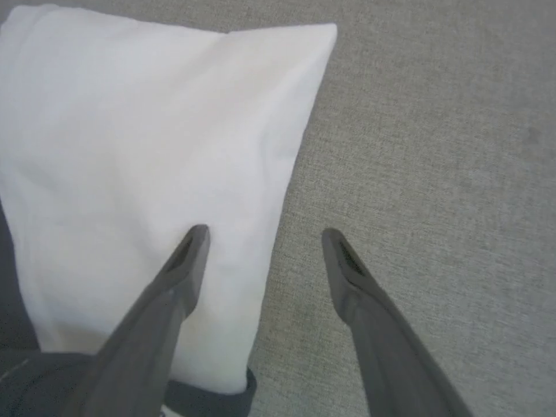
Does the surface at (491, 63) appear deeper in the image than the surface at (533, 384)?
Yes.
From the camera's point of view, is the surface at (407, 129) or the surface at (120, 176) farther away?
The surface at (407, 129).
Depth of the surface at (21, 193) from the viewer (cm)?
Approx. 12.4 centimetres.
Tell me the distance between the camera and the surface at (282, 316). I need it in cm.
Approx. 14.3 centimetres.
